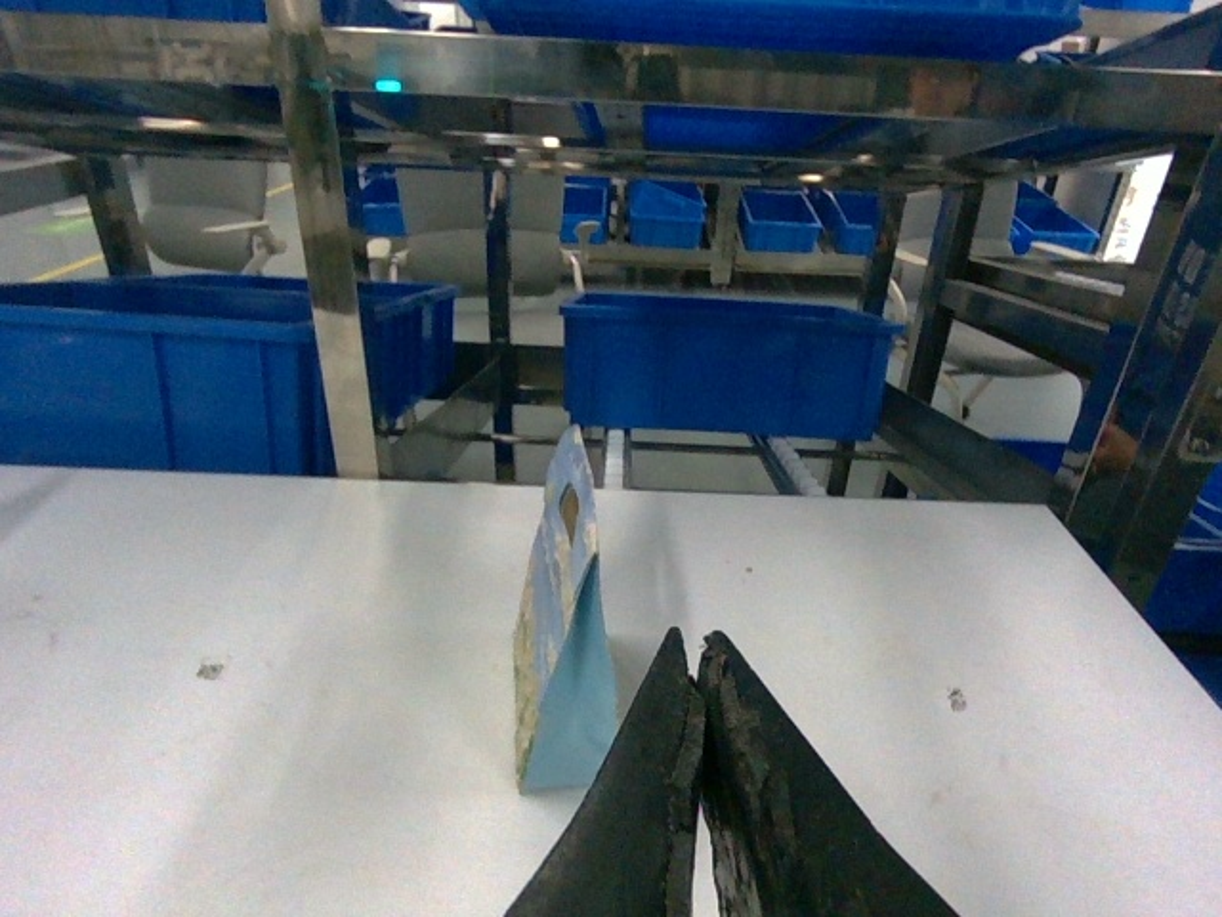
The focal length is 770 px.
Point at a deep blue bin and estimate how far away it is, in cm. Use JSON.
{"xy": [652, 362], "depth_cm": 104.7}
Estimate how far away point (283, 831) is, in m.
0.38
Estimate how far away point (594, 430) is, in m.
1.17
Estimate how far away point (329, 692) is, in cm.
46.0
